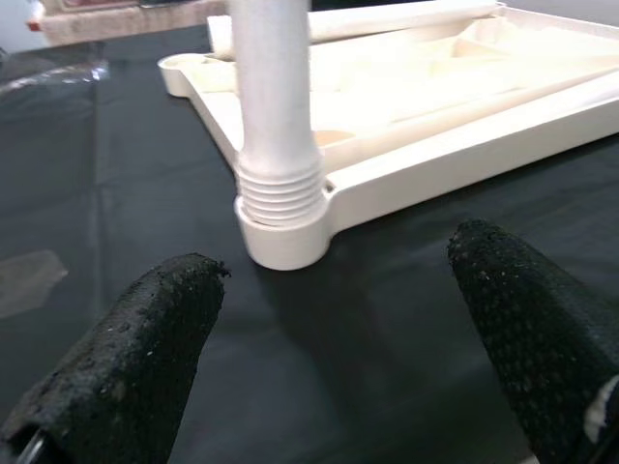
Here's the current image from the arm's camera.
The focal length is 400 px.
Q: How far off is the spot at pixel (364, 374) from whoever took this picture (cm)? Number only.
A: 18.2
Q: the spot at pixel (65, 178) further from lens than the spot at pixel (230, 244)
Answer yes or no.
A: Yes.
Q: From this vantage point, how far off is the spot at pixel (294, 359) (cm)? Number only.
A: 19.0
